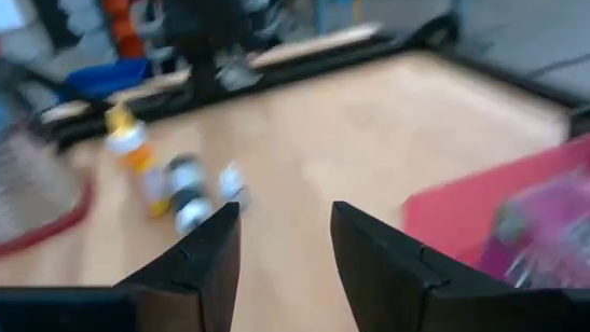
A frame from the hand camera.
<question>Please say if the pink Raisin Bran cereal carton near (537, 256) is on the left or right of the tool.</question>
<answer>I'd say right.</answer>
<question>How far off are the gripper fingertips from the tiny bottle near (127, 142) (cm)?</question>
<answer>roughly 23.7cm</answer>
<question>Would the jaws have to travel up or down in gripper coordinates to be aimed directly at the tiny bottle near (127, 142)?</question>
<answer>Go down.</answer>
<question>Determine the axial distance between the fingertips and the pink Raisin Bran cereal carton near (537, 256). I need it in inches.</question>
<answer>The pink Raisin Bran cereal carton near (537, 256): 0.7in.</answer>
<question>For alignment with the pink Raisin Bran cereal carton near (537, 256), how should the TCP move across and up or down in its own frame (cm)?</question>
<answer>Move 10.3cm right and 3.0cm down.</answer>
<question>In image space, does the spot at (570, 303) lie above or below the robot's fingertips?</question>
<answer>In the image, the spot at (570, 303) is below the robot's fingertips.</answer>
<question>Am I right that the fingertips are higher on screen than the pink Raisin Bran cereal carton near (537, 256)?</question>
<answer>Yes.</answer>
